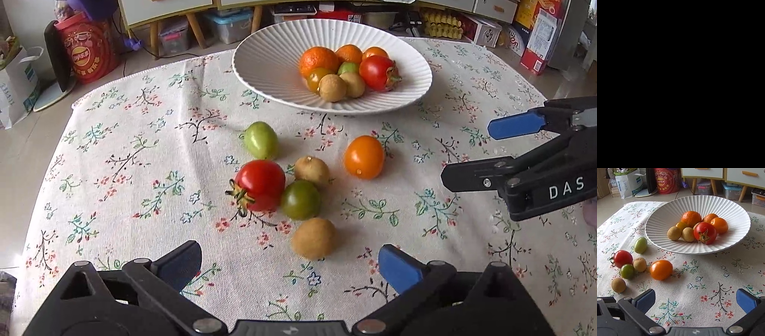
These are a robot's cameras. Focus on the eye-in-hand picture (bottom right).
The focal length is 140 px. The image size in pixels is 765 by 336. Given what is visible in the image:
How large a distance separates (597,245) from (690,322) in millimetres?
310

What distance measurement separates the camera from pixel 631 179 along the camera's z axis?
1310mm

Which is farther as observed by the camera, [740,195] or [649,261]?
[740,195]

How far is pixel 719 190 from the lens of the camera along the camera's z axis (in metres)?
1.12

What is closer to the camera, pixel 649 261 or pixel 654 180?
pixel 649 261

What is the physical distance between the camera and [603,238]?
1.119 feet

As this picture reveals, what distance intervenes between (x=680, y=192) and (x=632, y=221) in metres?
1.04

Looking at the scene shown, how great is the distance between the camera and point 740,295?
110 mm

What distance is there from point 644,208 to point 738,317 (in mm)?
404

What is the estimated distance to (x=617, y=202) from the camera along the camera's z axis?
1.43 meters

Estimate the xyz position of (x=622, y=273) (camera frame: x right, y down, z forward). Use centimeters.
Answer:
(-10.3, 3.7, 21.9)

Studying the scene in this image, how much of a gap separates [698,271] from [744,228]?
11.3cm

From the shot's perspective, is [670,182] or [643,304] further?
[670,182]

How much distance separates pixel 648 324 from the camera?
61 mm

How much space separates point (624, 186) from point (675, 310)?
5.233 feet

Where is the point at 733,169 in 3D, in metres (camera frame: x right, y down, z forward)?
(0.384, -0.647, 0.848)

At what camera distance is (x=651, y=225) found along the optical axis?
0.893 ft

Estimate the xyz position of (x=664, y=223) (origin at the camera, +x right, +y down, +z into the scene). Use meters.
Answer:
(-0.037, -0.063, 0.290)

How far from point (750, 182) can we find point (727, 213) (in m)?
0.85

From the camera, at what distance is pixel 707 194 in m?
1.16

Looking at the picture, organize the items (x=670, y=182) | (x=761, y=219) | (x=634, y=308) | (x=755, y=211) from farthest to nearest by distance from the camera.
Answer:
(x=670, y=182) > (x=755, y=211) > (x=761, y=219) > (x=634, y=308)

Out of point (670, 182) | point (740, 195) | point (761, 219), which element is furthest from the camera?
point (670, 182)

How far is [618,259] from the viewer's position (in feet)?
0.76
